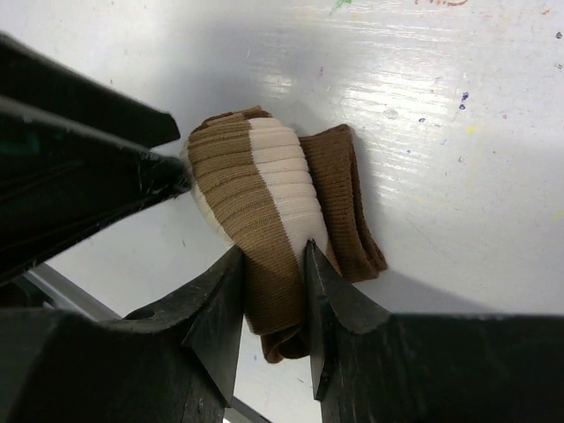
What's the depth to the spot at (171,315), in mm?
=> The depth is 74 millimeters.
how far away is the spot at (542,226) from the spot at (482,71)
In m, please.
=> It's about 0.060 meters.
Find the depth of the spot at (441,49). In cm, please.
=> 13.3 centimeters, roughly.
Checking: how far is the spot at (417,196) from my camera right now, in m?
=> That's 0.142 meters.
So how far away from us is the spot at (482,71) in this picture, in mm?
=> About 126 millimeters.
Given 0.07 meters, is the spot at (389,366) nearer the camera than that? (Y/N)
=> Y.
